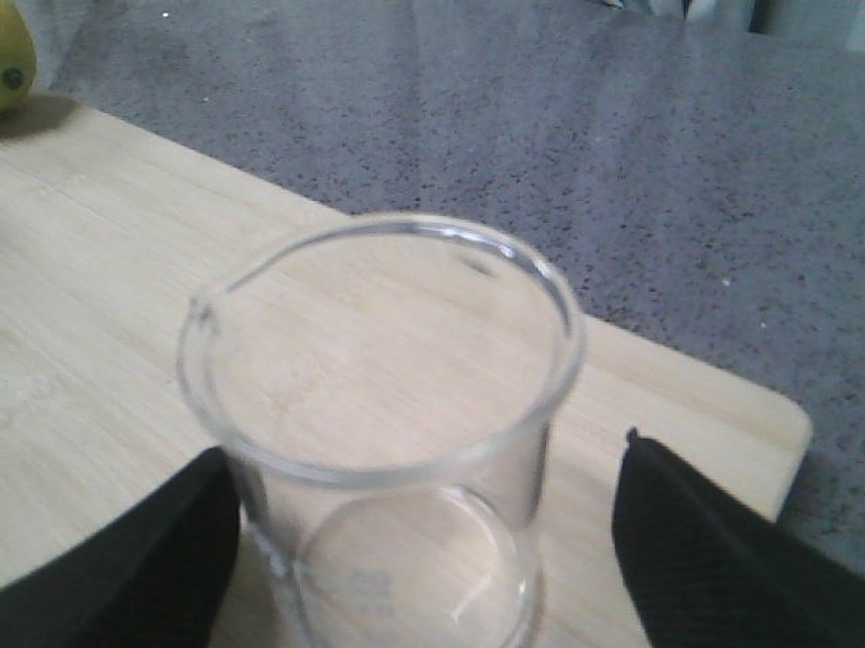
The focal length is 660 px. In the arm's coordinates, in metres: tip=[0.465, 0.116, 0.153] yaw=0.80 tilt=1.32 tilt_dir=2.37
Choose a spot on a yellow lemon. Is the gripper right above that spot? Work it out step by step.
Yellow lemon: pixel (16, 43)
Where the gripper would land: (443, 533)
Error right in the picture: about -0.160 m
Error up in the picture: about 0.202 m
Picture right, in the arm's axes = (cos(yaw), sin(yaw)) = (cos(0.80), sin(0.80)) = (0.697, 0.717)
Picture up, in the arm's axes = (-sin(yaw), cos(yaw)) = (-0.717, 0.697)
Move = error right * picture right + error up * picture up = -0.160 * (0.697, 0.717) + 0.202 * (-0.717, 0.697) = (-0.256, 0.026) m
New position = tip + move = (0.465, 0.116) + (-0.256, 0.026) = (0.209, 0.142) m
Distance to move = sqrt((-0.256)^2 + 0.026^2) = 0.257 m
Lined up (within 0.02 m)? 0.257 >= 0.02, so no
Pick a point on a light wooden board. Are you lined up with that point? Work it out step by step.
Light wooden board: pixel (118, 219)
Where the gripper would land: (443, 533)
Error right in the picture: about -0.103 m
Error up in the picture: about 0.122 m
Picture right, in the arm's axes = (cos(yaw), sin(yaw)) = (cos(0.80), sin(0.80)) = (0.697, 0.717)
Picture up, in the arm's axes = (-sin(yaw), cos(yaw)) = (-0.717, 0.697)
Move = error right * picture right + error up * picture up = -0.103 * (0.697, 0.717) + 0.122 * (-0.717, 0.697) = (-0.159, 0.011) m
New position = tip + move = (0.465, 0.116) + (-0.159, 0.011) = (0.306, 0.127) m
Distance to move = sqrt((-0.159)^2 + 0.011^2) = 0.159 m
Lined up (within 0.02 m)? 0.159 >= 0.02, so no
